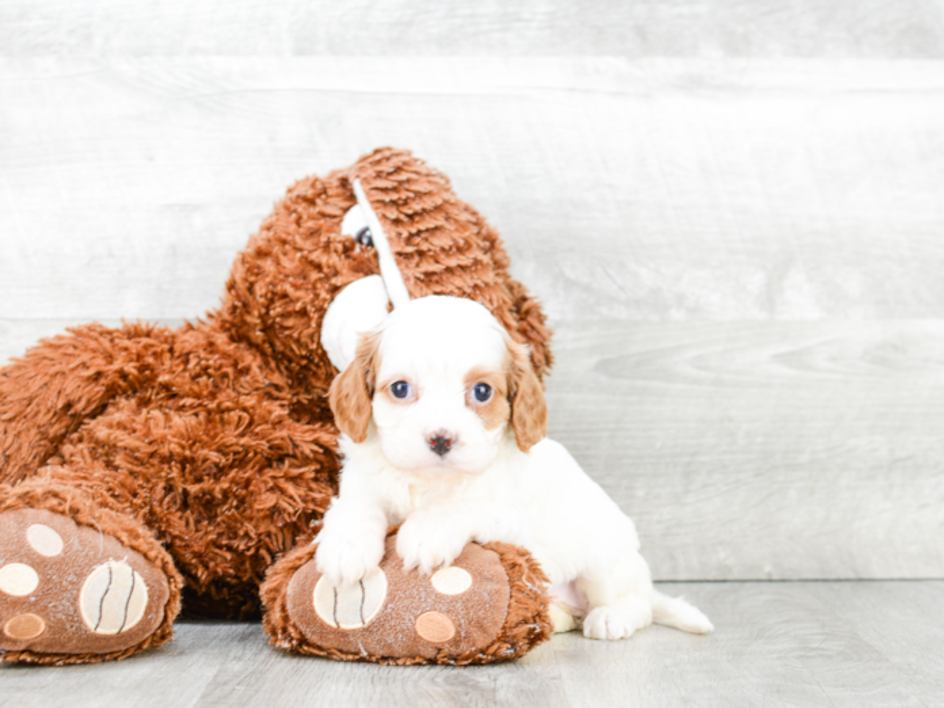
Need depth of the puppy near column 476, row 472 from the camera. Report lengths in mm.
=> 872 millimeters.
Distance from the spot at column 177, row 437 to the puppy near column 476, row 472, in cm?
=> 20.2 centimeters.
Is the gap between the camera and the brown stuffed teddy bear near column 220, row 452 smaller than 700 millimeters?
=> No.
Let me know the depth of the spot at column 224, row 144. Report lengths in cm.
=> 113.5 centimeters.
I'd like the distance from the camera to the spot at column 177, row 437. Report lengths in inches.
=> 37.6 inches.
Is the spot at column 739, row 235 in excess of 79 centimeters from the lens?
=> Yes.
